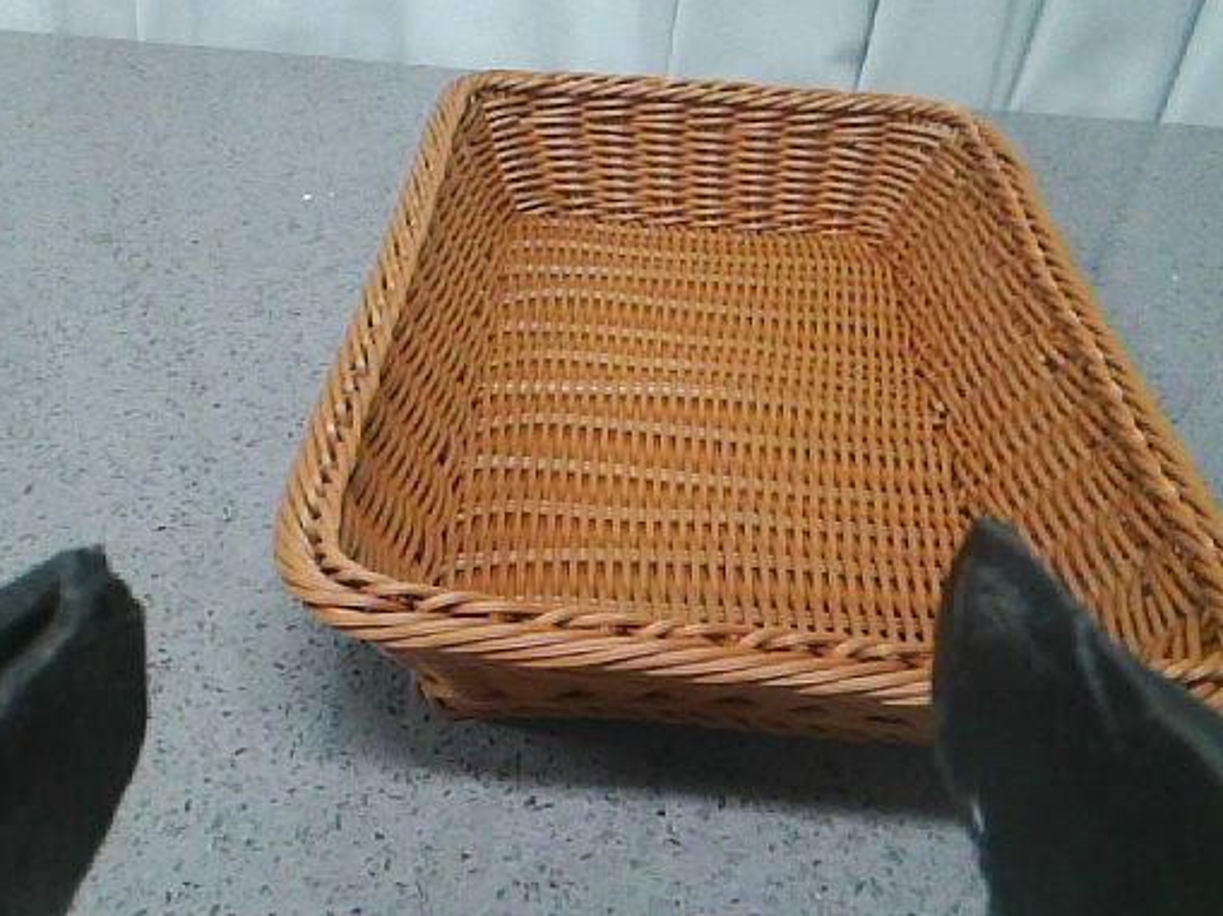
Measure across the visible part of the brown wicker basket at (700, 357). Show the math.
True span: about 24.1 cm
Edges: (329, 383), (1168, 432)
Span in pixels = sqrt((1168 - 329)^2 + (432 - 383)^2) = 840 px
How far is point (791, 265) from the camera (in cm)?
51.7
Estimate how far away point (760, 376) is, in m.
0.446
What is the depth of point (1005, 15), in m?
0.688
